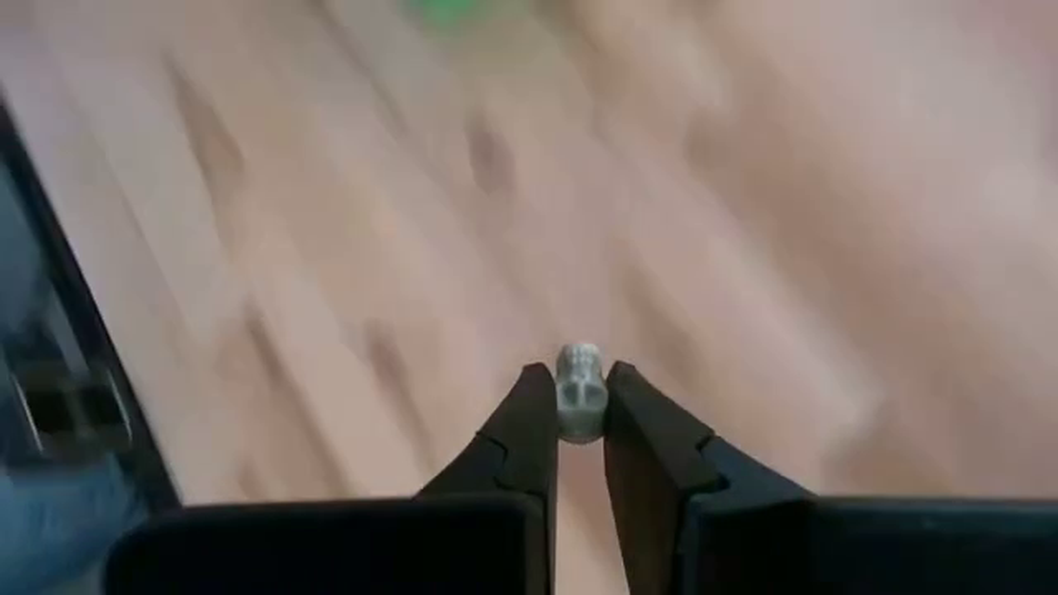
Where along the depth axis is the tiny pale grey Halloween trinket, counting from the camera? In centimetres, please. Leave out the unit.
Answer:
9.6
Give the true size of the tiny pale grey Halloween trinket along its longest axis. In centimetres, please. Leave out the unit.
Answer:
1.9
